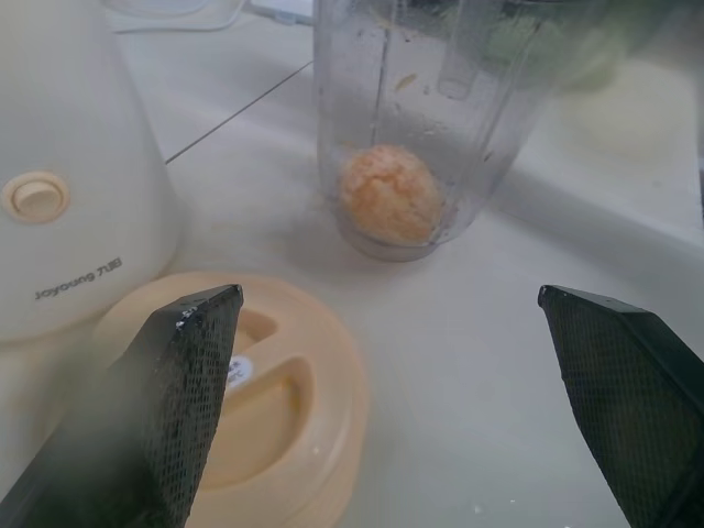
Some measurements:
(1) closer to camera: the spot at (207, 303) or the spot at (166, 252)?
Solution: the spot at (207, 303)
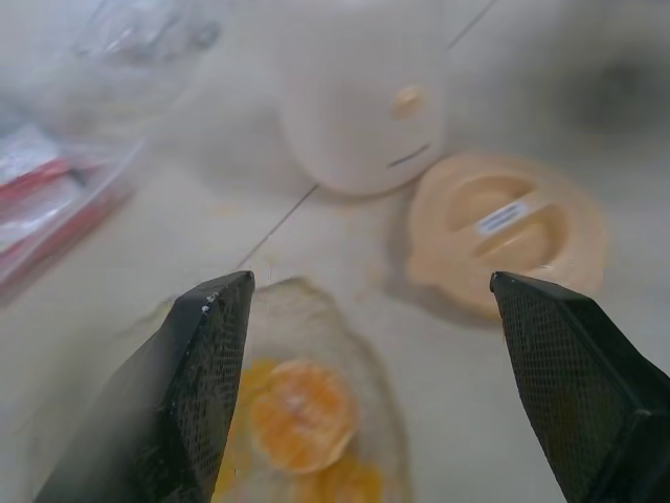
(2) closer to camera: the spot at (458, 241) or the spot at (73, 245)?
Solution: the spot at (458, 241)
